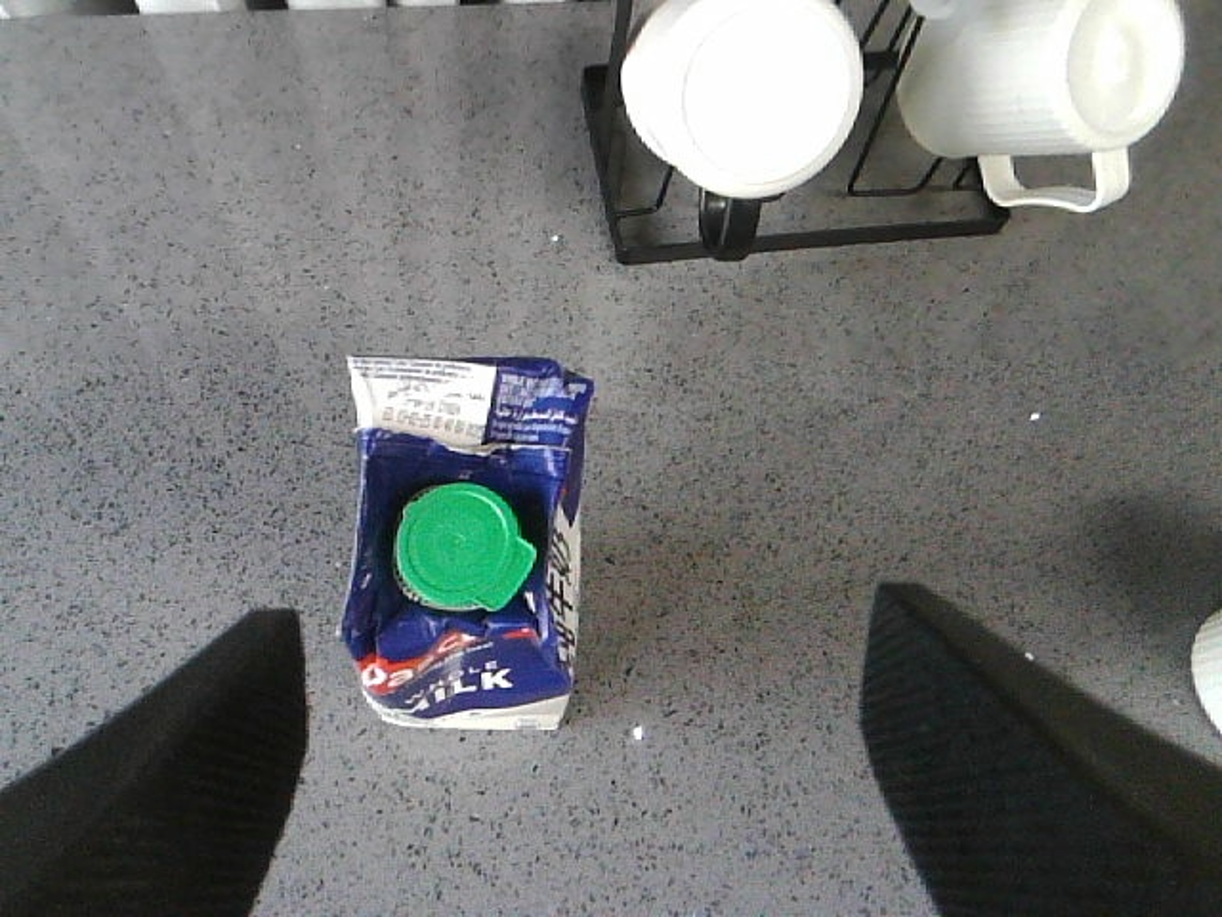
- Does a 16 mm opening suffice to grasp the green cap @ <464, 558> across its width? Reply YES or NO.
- NO
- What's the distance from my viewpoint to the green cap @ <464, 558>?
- Approximately 233 mm
